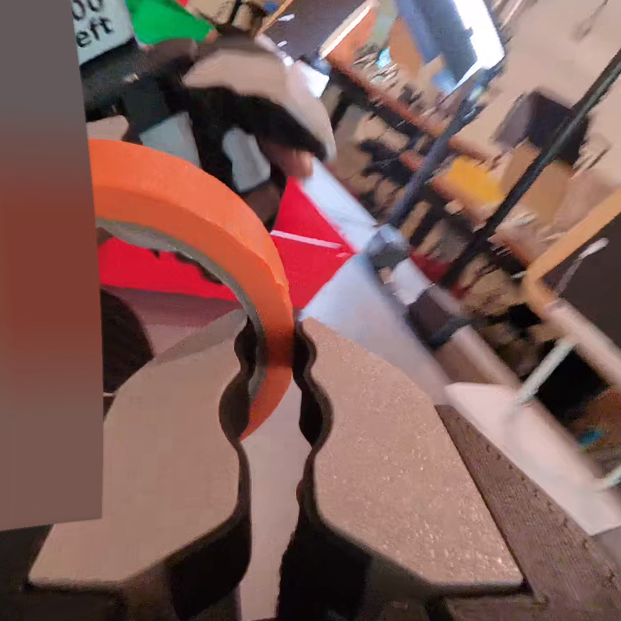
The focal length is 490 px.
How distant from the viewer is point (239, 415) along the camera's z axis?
10.0cm

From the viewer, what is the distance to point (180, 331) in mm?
461

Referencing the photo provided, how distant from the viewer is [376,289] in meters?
0.815

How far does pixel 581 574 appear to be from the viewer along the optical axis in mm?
65

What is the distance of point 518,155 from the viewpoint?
2143 mm

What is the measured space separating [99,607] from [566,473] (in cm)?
68.6

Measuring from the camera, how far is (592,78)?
16.333 feet

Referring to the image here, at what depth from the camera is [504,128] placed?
10.572 ft

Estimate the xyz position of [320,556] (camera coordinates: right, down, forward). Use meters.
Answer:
(0.001, 0.036, 0.069)

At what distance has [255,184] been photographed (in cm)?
22.6

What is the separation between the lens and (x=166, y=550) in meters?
0.064

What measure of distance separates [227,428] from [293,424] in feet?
1.189

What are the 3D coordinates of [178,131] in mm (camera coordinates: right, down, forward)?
(-59, -78, 220)

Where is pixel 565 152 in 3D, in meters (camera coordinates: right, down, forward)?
(0.938, -0.579, 1.968)
